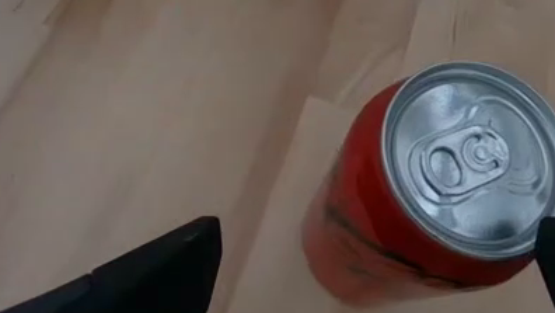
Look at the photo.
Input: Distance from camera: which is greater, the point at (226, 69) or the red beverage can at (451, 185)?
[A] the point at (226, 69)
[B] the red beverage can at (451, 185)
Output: [A] the point at (226, 69)
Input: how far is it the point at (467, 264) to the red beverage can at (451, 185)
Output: 1.9 cm
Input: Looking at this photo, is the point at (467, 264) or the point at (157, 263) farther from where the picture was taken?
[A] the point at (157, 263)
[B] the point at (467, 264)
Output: [B] the point at (467, 264)
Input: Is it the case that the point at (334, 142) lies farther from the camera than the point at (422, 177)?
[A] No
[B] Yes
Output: [B] Yes
